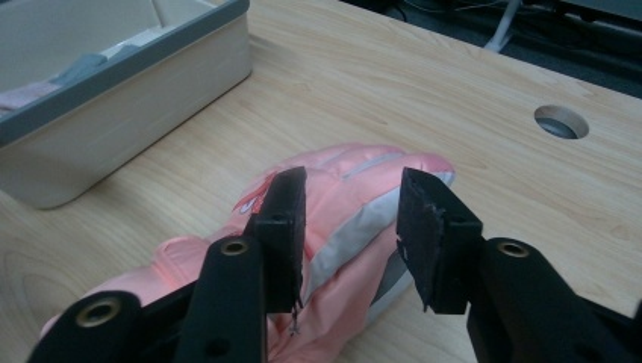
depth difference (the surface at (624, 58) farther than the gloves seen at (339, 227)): 1.301 m.
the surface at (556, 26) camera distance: 1.576 m.
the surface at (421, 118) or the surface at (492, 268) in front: The surface at (492, 268).
